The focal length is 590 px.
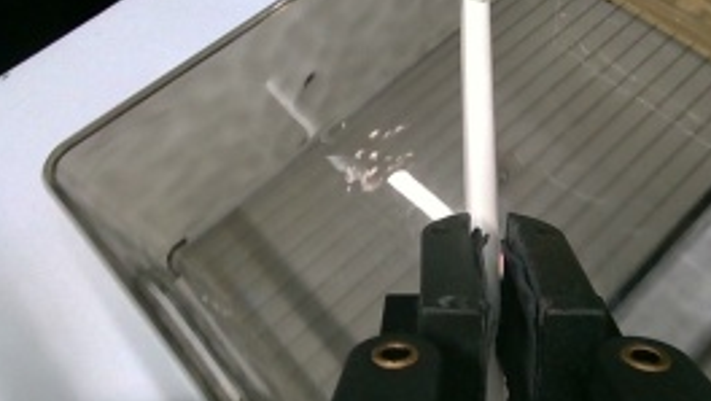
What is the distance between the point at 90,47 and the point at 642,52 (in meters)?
0.290

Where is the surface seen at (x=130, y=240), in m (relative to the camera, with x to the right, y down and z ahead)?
(-0.082, 0.015, 0.227)

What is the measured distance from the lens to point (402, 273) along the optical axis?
235mm

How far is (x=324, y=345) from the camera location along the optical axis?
0.229m

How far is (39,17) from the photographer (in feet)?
1.221

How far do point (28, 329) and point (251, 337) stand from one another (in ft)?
0.326

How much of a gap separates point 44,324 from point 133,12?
18.1 cm

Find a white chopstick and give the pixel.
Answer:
[475,68]

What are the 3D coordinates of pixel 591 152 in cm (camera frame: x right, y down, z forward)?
(10.2, -2.1, 24.4)

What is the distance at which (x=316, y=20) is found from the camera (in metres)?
0.232

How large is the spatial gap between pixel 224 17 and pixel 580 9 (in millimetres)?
188

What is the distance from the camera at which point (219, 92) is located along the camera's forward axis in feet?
0.738

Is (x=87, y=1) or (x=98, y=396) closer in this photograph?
(x=98, y=396)

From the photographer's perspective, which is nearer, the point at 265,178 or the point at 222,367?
the point at 222,367

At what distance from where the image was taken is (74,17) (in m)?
0.373

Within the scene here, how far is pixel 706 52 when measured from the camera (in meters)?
0.255

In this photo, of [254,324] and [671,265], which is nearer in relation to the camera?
[671,265]

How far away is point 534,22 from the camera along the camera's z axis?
284 millimetres
